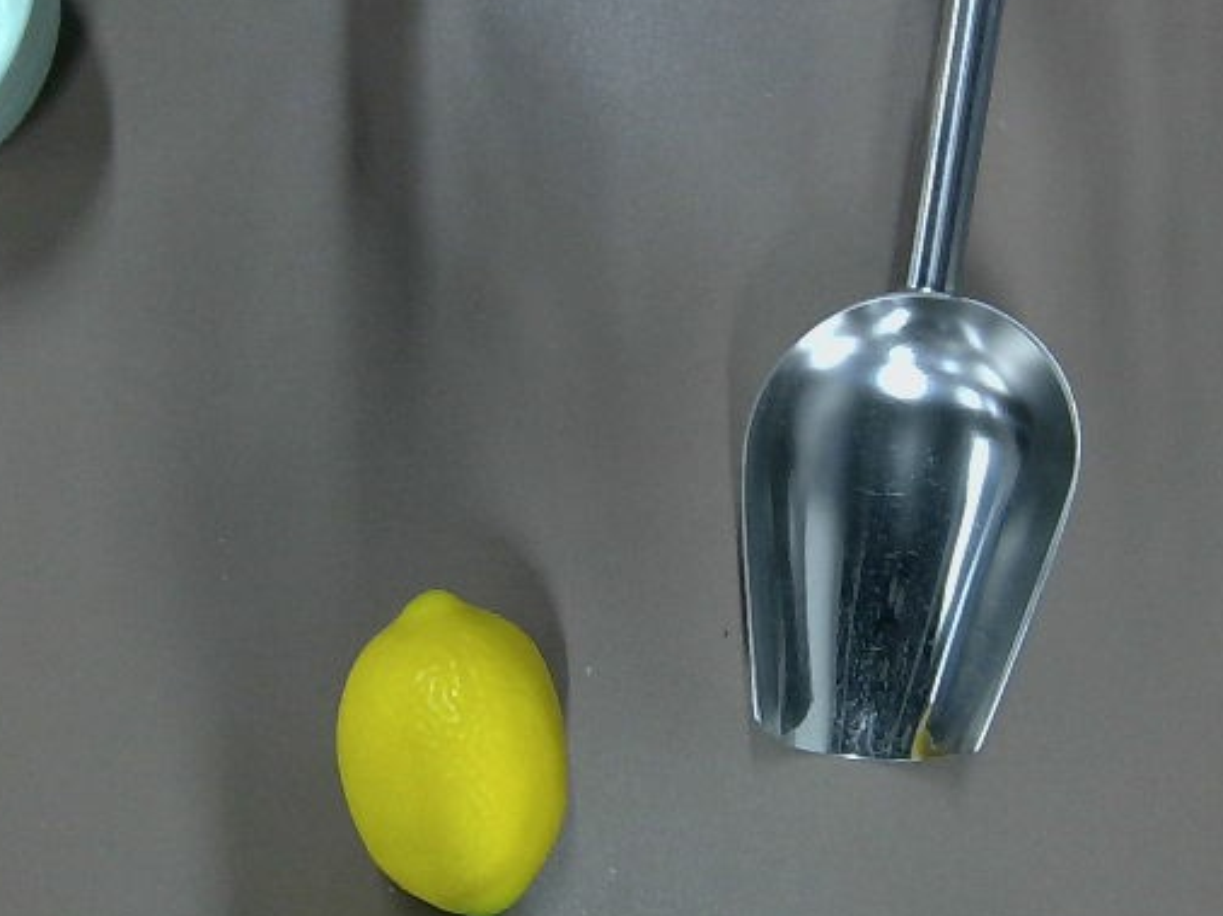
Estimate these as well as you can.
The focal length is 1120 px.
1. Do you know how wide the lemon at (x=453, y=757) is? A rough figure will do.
Just about 7 cm.
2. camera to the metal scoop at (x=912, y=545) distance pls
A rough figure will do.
The camera is 33 cm from the metal scoop at (x=912, y=545).
